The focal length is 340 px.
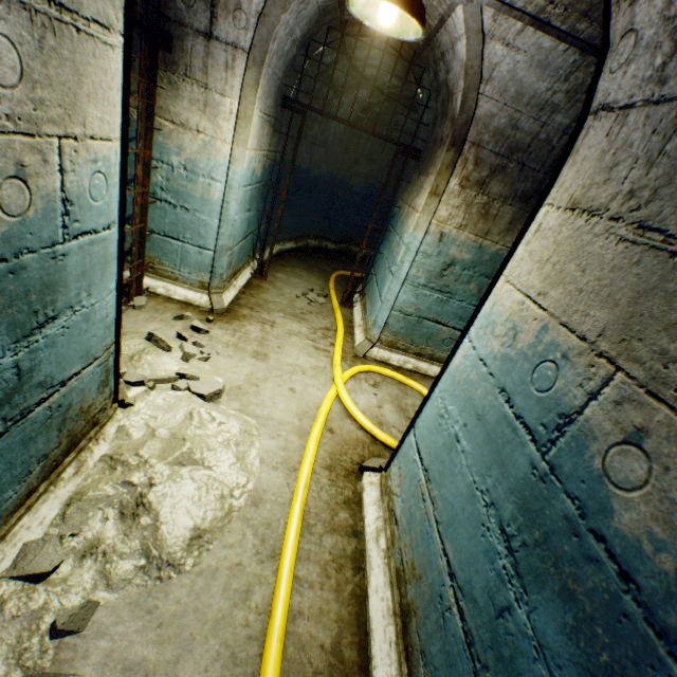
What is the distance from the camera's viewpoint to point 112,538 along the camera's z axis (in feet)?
5.00

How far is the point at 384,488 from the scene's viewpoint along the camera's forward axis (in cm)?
213

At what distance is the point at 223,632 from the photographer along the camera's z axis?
1.42 meters

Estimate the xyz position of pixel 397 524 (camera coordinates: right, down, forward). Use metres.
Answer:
(0.32, 1.01, 1.83)

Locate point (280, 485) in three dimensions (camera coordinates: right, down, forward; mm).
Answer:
(-359, 912, 2107)

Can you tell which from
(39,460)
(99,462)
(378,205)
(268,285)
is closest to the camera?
(39,460)

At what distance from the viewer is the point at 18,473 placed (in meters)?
1.33

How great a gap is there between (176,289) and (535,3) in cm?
362

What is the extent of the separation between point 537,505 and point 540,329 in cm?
58

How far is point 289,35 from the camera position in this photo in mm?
2943

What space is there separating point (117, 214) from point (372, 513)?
81.5 inches

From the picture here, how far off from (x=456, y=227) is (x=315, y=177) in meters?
3.96

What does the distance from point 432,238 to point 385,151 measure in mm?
4699

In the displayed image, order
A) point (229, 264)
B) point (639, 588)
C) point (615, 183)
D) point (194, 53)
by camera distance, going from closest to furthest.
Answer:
1. point (639, 588)
2. point (615, 183)
3. point (194, 53)
4. point (229, 264)

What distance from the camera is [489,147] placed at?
291cm

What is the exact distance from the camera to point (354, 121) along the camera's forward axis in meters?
6.26

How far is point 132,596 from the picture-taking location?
56.2 inches

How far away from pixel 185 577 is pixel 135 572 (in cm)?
21

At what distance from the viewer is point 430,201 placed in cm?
319

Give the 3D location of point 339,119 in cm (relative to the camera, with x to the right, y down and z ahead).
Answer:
(1, -249, 385)

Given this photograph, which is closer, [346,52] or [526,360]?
[526,360]

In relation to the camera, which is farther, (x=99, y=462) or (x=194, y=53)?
(x=194, y=53)

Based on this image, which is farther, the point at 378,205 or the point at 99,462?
the point at 378,205
